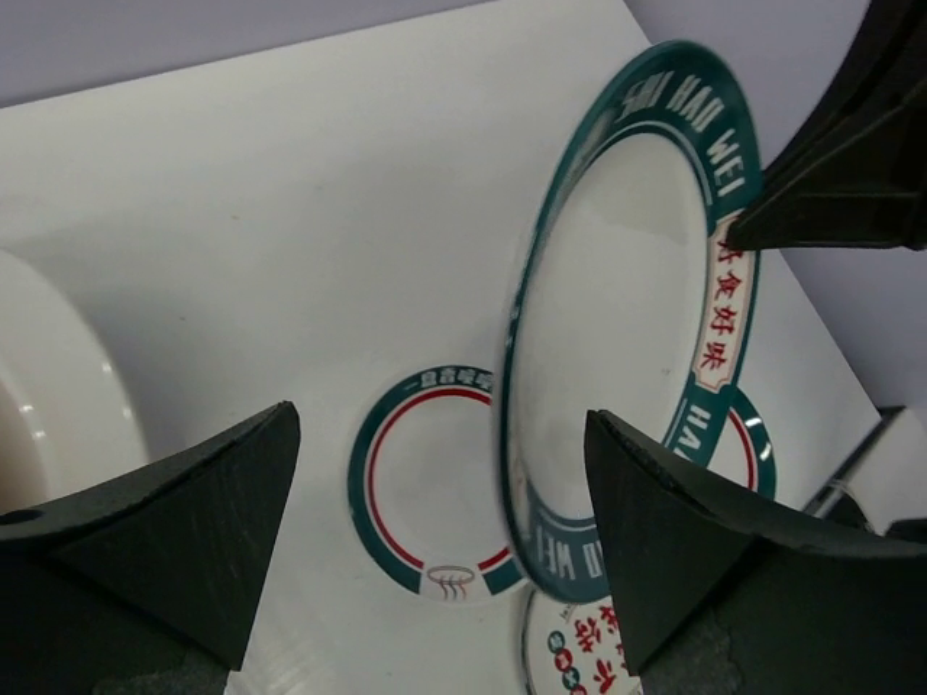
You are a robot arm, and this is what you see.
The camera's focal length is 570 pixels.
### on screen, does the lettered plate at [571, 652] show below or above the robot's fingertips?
Below

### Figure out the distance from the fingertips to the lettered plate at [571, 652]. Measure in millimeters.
Approx. 432 millimetres

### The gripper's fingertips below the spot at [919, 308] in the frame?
Yes

